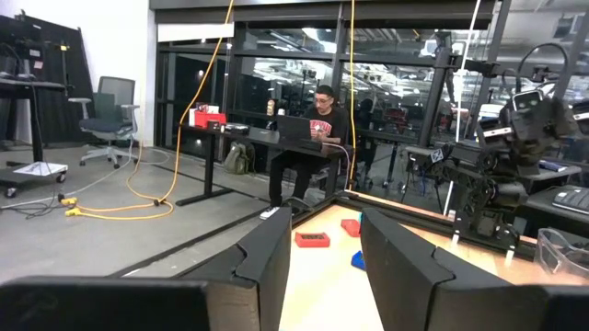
Q: I'm aiming for the small blue block located at (356, 265): left or right from here? Answer in a sentence.
A: I'd say right.
Q: How far ahead of your fingertips is the small blue block located at (356, 265), counting only the way the gripper faces, in cm? Answer in a sentence.
A: I'd say 33.1 cm.
Q: Which vertical way does the arm shift, in its camera's picture, to aim straight at the small blue block located at (356, 265)? Answer in a sentence.
A: Shift down.
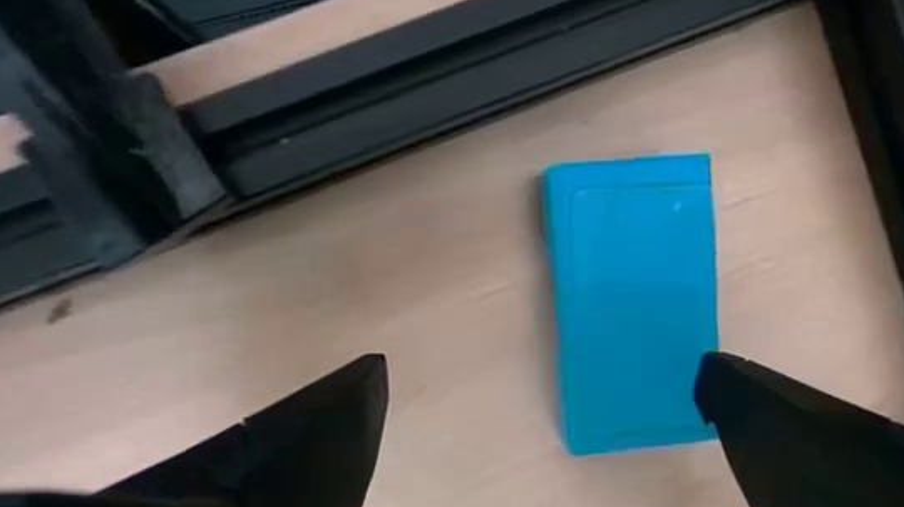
Q: I'm aiming for the small blue block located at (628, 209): left or right from here? Answer in a sentence.
A: I'd say right.
Q: How far ahead of your fingertips is the small blue block, counting only the way the gripper faces, in cm? Answer in a sentence.
A: I'd say 1.8 cm.
Q: Which vertical way does the arm shift, in its camera's picture, to aim straight at the small blue block? Answer in a sentence.
A: Shift up.
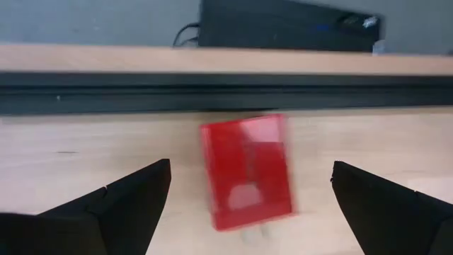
Q: How far ahead of your fingertips is the red charger block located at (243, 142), counting only the way the gripper faces, in cm? Answer in a sentence.
A: I'd say 1.4 cm.
